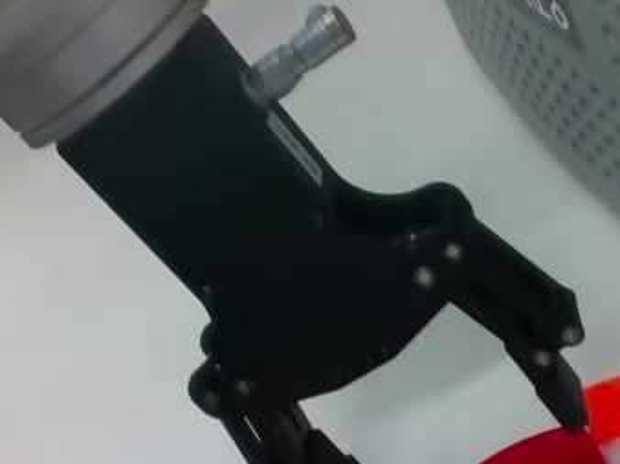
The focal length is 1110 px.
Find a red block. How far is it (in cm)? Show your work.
Pixel: (615, 417)
Endpoints: (601, 382), (619, 435)
Apparent size = sqrt((619 - 601)^2 + (435 - 382)^2) = 56 px
Physical size: about 1.7 cm
Distance = focal length * physical size / apparent size = 1110 * 1.7 / 56 = 33.7 cm
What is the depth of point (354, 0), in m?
0.558
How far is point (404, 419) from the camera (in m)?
0.377
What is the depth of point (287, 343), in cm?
26.5
